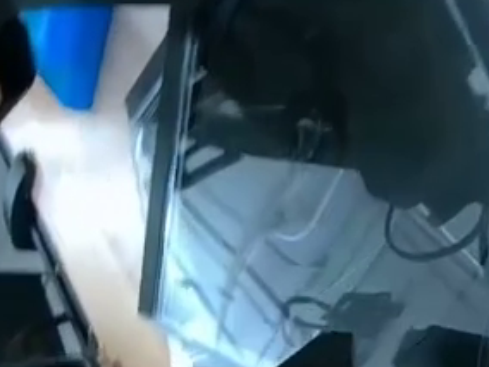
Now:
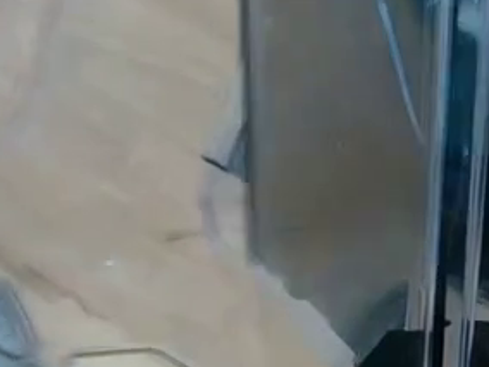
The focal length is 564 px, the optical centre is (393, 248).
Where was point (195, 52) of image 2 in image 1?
out of view
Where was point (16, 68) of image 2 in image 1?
out of view
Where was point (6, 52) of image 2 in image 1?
out of view
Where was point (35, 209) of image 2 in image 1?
out of view
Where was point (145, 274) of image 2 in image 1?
out of view
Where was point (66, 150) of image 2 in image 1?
out of view
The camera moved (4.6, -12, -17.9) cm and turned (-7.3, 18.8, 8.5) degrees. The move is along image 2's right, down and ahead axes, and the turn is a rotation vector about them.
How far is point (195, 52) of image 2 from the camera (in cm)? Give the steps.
Same point in image 1: out of view, so can't triangulate
Estimated depth: about 24.2 cm
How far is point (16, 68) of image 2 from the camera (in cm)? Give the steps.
Same point in image 1: out of view, so can't triangulate
Estimated depth: about 27.3 cm
